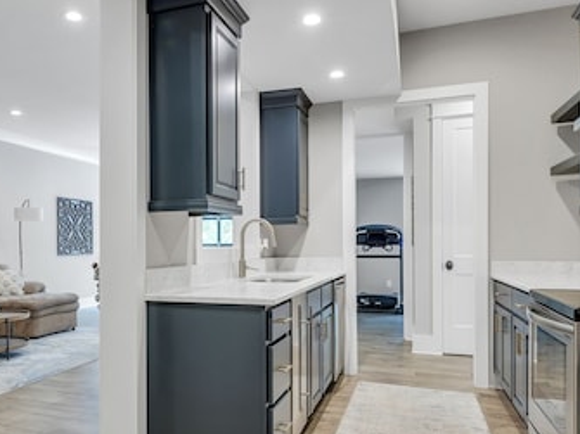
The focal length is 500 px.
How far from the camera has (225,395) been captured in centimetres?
214

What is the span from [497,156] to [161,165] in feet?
9.84

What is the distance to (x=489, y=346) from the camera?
13.6ft

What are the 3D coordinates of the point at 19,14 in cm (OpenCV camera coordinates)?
(-196, -145, 352)

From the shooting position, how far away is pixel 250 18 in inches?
115

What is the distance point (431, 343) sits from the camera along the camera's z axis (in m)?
5.33

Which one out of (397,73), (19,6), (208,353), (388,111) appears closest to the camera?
(208,353)

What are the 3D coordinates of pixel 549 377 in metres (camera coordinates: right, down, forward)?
(1.08, 0.68, 2.17)

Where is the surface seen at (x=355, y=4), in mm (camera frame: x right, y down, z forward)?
(335, -1136, 2850)

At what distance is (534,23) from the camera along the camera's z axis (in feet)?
14.3

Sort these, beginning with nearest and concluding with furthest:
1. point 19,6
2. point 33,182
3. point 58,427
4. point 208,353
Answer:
point 208,353, point 58,427, point 19,6, point 33,182

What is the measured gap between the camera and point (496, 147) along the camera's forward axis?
14.1 ft

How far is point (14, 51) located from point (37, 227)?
4443 millimetres

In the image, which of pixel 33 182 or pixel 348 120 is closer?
pixel 348 120

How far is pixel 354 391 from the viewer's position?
3823 millimetres

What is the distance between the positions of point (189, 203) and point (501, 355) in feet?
8.88

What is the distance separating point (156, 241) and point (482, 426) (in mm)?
2320

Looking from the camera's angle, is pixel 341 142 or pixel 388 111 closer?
pixel 341 142

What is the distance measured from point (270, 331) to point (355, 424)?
1298 millimetres

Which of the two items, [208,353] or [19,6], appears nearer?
[208,353]

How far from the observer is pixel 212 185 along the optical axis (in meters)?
2.35

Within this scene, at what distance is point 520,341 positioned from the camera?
10.3 feet

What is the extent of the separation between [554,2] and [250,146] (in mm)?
2571
